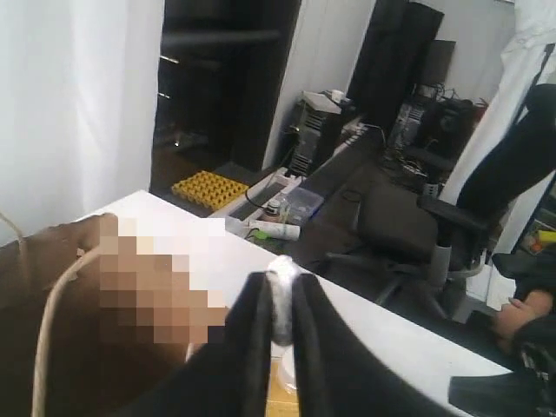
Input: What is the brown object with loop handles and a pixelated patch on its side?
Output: A paper bag
Input: Which is closer to where the photo was taken from, the white curtain at pixel 70,104 or the black chair at pixel 408,226?
Output: white curtain
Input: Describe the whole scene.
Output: The photo shows an indoor workspace, tilted to one side, with a white tabletop in the middle. A brown bag and a bumpy yellow item are on the left side, along with some small items near the far edge. Behind the table are a dark office chair, equipment and white hanging fabric.
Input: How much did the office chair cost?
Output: Can't tell from the photo
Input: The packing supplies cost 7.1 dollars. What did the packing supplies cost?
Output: 7.1 dollars
Input: Estimate the extra distance from the camera to the yellow tray at pixel 207,186 compared with the white table at pixel 400,343. Use feet. Just the number.
Output: 5.5
